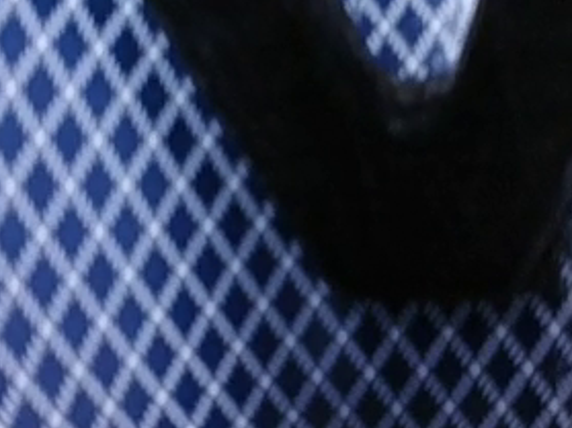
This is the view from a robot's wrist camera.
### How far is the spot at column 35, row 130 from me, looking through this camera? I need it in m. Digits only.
0.049

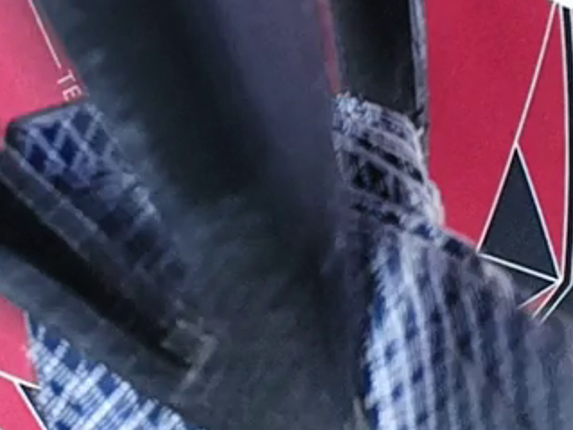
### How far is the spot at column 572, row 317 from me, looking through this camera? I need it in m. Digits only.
0.232

